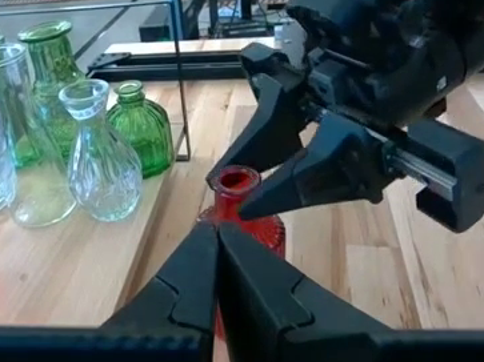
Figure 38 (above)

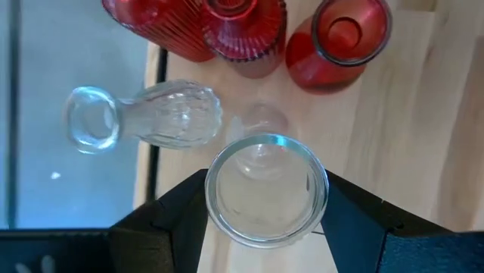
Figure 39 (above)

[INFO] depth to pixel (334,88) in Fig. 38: 10 inches.
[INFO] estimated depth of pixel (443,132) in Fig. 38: 8 inches.
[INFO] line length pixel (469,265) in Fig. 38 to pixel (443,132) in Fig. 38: 8 inches.
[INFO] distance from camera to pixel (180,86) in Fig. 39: 8 inches.
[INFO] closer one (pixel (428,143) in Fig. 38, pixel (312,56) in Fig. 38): Pixel (428,143) in Fig. 38.
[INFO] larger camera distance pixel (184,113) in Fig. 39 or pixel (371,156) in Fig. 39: Pixel (371,156) in Fig. 39.
